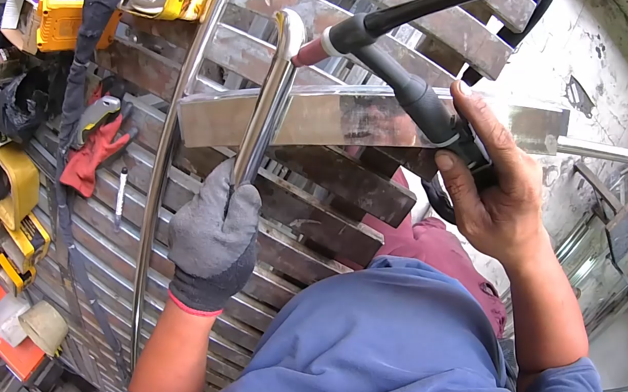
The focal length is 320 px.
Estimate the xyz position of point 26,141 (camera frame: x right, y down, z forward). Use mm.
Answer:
(-553, -104, 408)

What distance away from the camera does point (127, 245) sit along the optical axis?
49.6 centimetres

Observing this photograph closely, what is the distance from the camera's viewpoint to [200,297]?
0.995 ft

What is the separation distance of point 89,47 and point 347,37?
1.010ft

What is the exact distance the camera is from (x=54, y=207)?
0.501m

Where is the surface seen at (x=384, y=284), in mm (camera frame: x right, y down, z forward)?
(88, 111, 376)

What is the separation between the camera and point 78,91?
31.5cm

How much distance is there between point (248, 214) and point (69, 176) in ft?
1.253

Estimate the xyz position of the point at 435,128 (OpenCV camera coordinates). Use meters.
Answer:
(0.093, -0.051, 0.223)

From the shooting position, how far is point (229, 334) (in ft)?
1.839

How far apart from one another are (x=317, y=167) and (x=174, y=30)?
25.6cm

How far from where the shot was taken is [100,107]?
0.364 meters

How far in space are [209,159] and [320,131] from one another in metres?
0.178

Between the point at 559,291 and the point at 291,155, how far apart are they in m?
0.353

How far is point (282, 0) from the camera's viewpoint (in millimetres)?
303

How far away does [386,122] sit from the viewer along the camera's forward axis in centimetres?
27.8

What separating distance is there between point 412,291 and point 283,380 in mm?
182

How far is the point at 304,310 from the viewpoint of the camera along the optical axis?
356 millimetres
